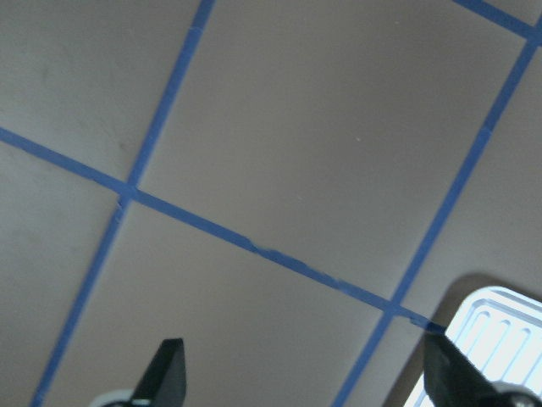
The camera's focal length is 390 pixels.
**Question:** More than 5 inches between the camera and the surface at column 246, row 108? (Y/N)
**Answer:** Y.

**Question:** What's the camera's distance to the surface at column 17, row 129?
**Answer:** ~0.308 metres.

